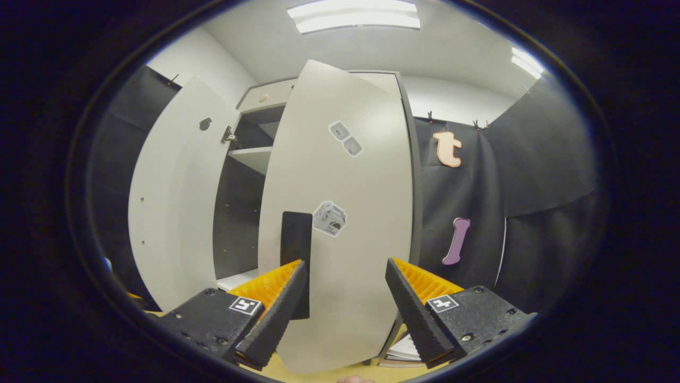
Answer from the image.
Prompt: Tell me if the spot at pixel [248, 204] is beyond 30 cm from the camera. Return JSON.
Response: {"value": true}

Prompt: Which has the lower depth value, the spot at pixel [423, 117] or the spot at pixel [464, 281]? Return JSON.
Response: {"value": "spot at pixel [464, 281]"}

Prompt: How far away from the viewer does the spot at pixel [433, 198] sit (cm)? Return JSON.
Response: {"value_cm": 75.2}

